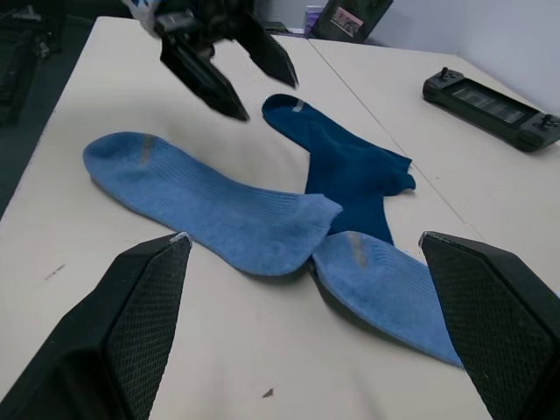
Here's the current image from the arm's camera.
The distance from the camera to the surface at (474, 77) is 28.3 inches.
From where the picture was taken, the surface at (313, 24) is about 46.1 inches away.
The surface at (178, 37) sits 9.9 inches from the camera.
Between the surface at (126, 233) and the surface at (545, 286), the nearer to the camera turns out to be the surface at (545, 286).
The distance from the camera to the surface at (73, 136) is 12.9 inches.
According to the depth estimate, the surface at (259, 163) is 13.8 inches from the camera.
